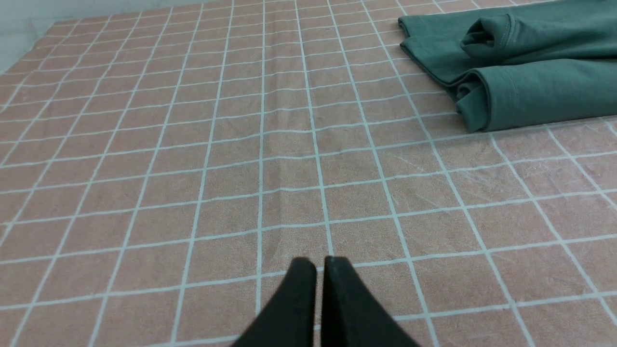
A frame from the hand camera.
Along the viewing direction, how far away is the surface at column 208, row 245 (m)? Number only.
0.297
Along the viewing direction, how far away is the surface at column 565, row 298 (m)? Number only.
0.243
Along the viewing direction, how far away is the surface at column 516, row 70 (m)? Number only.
0.355
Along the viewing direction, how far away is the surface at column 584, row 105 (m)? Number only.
0.352
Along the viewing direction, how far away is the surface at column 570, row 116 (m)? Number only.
0.359
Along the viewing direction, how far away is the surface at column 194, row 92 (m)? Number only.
0.467
